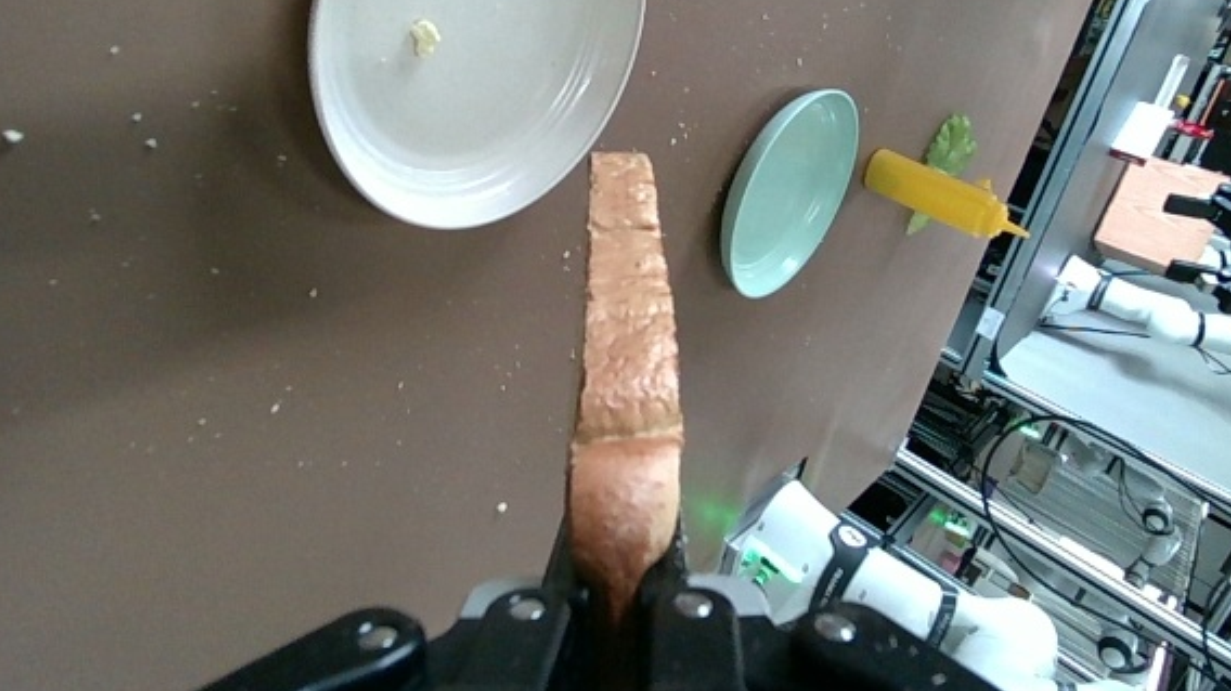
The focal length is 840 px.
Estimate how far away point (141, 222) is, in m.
0.324
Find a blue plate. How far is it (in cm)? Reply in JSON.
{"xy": [792, 180], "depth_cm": 76.3}
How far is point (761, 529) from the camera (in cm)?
111.5
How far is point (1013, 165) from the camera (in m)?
1.507
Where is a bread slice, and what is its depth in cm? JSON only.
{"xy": [629, 432], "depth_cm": 13.8}
